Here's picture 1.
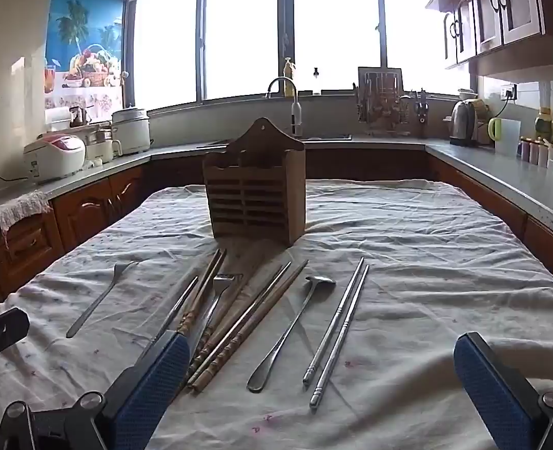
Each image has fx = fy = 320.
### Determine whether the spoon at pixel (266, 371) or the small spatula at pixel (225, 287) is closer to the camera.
the spoon

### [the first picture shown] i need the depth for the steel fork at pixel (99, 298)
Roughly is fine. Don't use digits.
thirty-five centimetres

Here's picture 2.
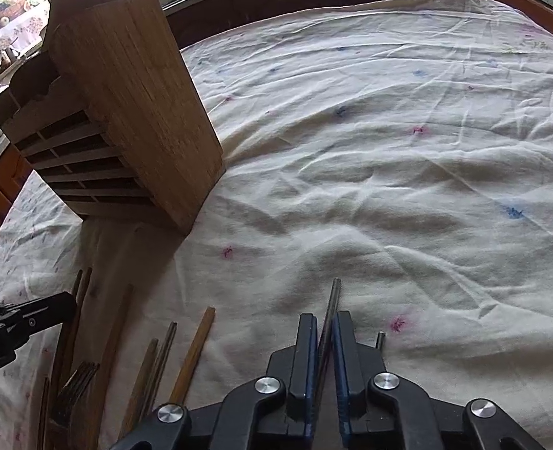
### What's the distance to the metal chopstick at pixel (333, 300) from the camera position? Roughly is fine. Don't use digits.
thirteen centimetres

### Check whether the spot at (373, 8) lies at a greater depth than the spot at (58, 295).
yep

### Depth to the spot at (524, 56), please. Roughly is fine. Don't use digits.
twenty centimetres

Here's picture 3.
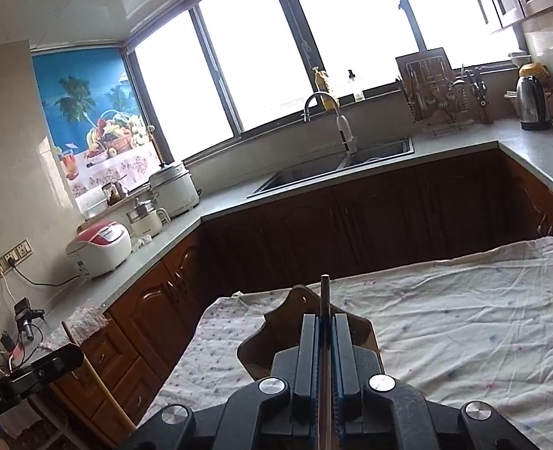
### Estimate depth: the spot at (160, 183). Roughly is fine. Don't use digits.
one hundred eighty-five centimetres

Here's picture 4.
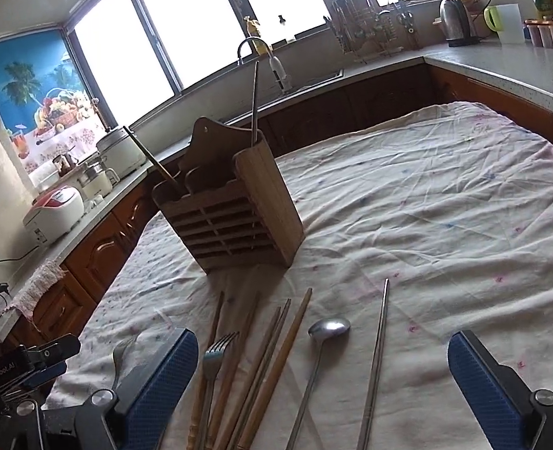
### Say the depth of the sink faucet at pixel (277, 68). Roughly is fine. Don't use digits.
one hundred fifty-seven centimetres

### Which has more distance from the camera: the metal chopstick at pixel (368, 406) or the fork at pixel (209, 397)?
the fork

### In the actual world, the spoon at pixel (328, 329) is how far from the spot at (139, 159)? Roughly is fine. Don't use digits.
one hundred ninety-three centimetres

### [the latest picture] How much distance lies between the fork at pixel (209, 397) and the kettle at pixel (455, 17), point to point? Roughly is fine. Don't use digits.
one hundred forty-six centimetres

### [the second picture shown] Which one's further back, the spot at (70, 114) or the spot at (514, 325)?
the spot at (70, 114)

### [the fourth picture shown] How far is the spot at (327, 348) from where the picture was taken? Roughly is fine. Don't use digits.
twenty-four centimetres

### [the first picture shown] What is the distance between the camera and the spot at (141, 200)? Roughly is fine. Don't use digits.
one hundred fifty-nine centimetres

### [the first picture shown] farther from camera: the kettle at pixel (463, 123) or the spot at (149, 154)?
the spot at (149, 154)

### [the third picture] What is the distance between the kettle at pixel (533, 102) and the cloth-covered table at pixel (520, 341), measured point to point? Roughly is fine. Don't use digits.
one hundred nine centimetres

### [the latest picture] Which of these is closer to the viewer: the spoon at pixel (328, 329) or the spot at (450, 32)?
the spoon at pixel (328, 329)

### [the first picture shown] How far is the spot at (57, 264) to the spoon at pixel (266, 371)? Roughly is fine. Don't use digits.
forty-five centimetres

